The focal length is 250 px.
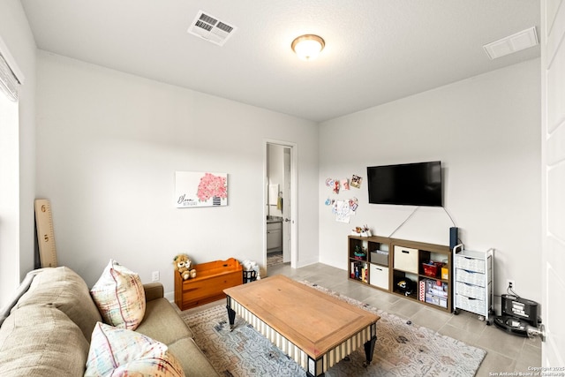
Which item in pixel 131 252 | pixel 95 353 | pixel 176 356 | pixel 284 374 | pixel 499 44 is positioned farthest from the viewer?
pixel 131 252

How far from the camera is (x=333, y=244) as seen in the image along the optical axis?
15.1 feet

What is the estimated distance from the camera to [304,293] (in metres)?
2.37

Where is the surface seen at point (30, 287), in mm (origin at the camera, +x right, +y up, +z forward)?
(-1580, -620, 1549)

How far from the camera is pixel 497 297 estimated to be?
2.78 meters

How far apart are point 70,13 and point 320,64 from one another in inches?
86.7

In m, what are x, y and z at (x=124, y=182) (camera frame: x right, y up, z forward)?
(-1.82, 0.07, 2.85)

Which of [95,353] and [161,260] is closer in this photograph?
[95,353]

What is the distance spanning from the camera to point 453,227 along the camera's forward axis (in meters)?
3.07

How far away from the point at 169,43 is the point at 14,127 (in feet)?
4.49

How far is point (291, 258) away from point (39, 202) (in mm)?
3547

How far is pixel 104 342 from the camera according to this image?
1021 mm

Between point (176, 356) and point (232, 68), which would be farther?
point (232, 68)

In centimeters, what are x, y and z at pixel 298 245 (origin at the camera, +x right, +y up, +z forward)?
(30, -106, 457)

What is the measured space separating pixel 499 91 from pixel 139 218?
4388mm

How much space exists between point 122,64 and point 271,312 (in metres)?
2.93

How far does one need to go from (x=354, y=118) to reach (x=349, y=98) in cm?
73

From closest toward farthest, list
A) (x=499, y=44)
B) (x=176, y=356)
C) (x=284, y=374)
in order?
1. (x=176, y=356)
2. (x=284, y=374)
3. (x=499, y=44)

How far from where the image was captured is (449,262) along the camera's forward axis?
9.45ft

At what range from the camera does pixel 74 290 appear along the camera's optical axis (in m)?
1.57

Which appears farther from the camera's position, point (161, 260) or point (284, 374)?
point (161, 260)

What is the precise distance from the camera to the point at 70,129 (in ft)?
8.38

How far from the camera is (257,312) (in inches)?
79.3
